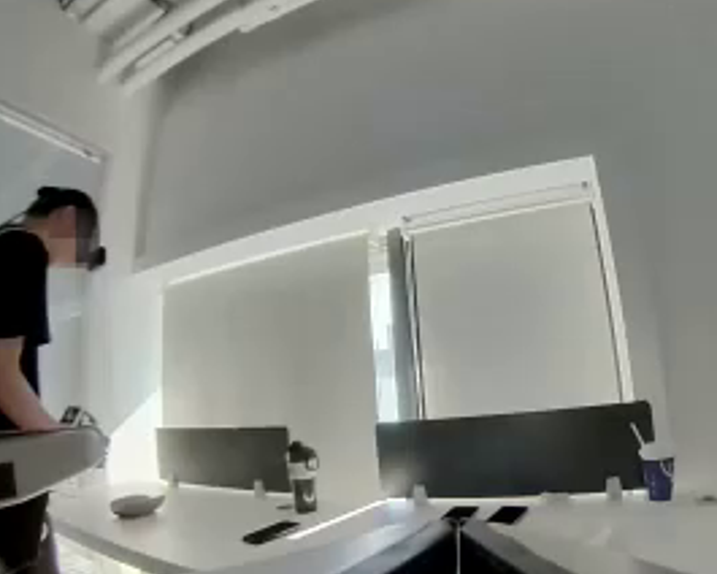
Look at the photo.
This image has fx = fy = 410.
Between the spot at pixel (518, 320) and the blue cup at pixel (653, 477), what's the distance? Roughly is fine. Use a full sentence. The vector from the spot at pixel (518, 320) to the blue cup at pixel (653, 477) has a length of 0.7m.
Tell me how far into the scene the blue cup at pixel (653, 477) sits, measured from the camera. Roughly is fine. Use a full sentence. From the viewpoint of this photo, the blue cup at pixel (653, 477) is 0.7m away.
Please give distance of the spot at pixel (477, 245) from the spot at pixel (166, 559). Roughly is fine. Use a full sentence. The direct distance between the spot at pixel (477, 245) and the spot at pixel (166, 559) works out to 1.3m.
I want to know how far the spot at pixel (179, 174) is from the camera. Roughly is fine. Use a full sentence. The spot at pixel (179, 174) has a depth from the camera of 2.1m.
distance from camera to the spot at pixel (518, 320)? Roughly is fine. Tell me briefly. The depth at the spot at pixel (518, 320) is 1.3m.
